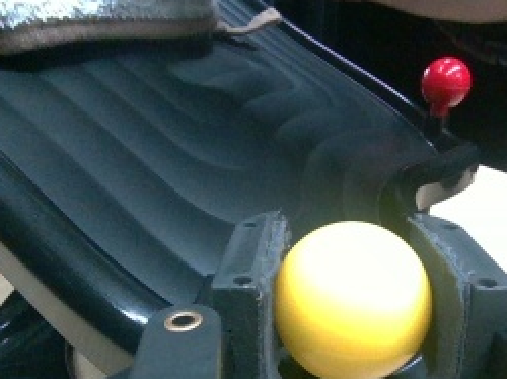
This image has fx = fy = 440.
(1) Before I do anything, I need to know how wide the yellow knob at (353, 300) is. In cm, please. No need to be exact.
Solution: 3cm
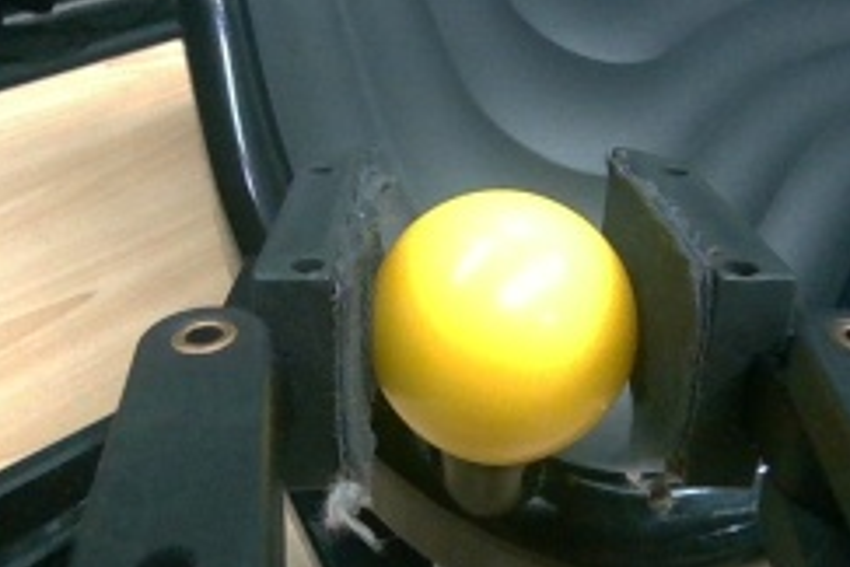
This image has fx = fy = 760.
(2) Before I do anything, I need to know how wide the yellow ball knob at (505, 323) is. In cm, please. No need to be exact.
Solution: 3cm
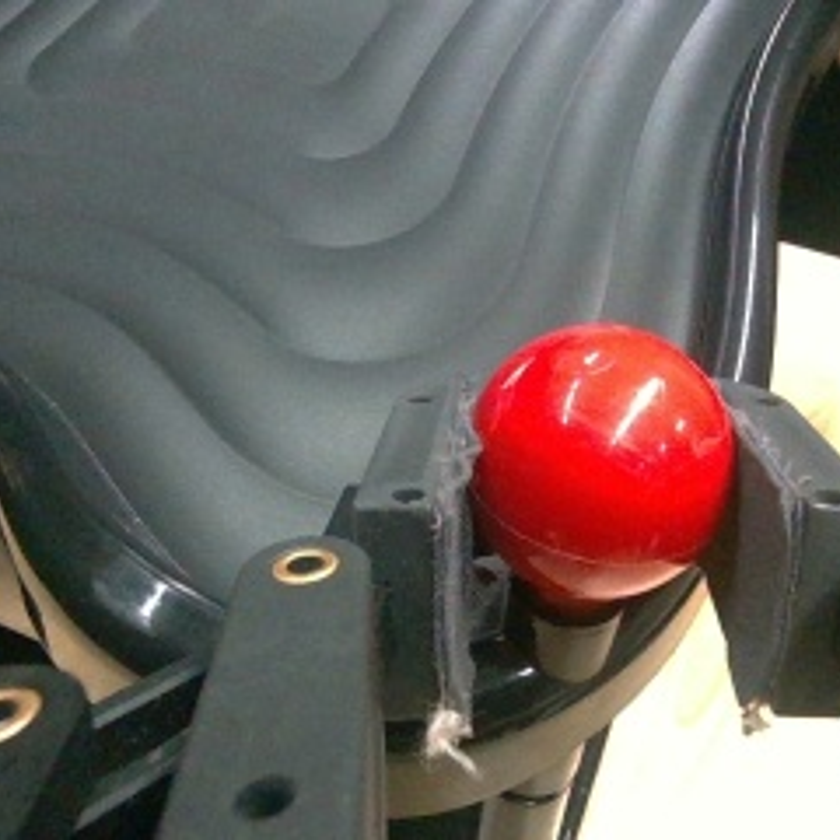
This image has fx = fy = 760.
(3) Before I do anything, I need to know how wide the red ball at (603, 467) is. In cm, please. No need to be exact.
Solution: 3cm
